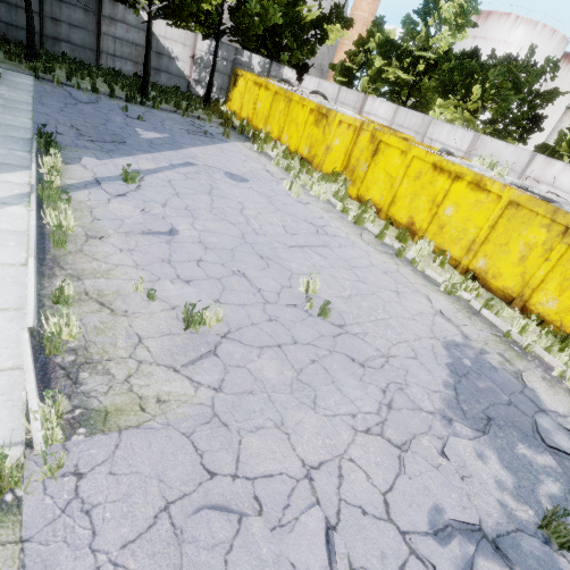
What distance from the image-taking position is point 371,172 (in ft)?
45.2

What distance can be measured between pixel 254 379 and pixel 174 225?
4.36 metres

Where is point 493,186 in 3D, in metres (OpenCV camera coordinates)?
(5.67, -2.66, 10.07)

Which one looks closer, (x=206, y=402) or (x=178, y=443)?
(x=178, y=443)

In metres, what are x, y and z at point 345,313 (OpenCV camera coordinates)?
(1.12, 0.55, 6.74)

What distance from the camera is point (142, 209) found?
303 inches

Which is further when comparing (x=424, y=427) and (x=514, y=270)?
(x=514, y=270)

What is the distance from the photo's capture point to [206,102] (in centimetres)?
2366

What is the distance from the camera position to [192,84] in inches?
1034

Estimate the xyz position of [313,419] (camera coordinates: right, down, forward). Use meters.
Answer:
(0.35, 1.63, 4.34)

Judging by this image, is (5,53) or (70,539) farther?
(5,53)

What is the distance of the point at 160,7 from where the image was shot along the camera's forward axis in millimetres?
17247

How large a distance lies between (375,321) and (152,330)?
13.2 feet

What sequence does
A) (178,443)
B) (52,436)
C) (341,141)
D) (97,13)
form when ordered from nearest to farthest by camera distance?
(52,436) < (178,443) < (341,141) < (97,13)

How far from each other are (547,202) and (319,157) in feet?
31.0

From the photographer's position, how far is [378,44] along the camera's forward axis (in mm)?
23350

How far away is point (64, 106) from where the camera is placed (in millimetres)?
12915

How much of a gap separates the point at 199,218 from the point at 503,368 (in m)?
6.99

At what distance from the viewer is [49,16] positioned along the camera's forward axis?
20.9 meters

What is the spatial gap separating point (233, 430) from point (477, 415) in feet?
12.5

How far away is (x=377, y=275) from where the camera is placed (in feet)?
28.9

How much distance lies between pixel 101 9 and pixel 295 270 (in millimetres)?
23835

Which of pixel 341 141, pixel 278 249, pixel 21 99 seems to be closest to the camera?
pixel 278 249
